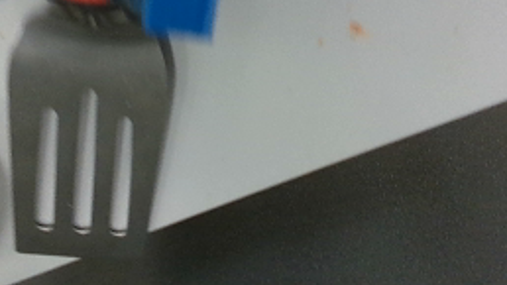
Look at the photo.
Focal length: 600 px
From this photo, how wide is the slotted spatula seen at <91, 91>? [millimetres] 44 millimetres.
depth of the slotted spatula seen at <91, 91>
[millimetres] 166 millimetres.
